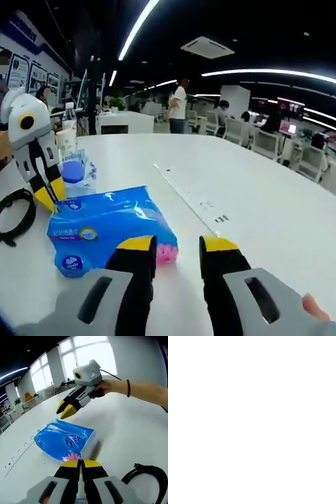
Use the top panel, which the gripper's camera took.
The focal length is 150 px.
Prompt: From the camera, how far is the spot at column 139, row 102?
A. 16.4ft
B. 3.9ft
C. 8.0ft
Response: A

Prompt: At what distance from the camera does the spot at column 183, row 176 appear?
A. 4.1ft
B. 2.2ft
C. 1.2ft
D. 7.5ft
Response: C

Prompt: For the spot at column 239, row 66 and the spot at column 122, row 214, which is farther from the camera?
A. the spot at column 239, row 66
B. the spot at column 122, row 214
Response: A

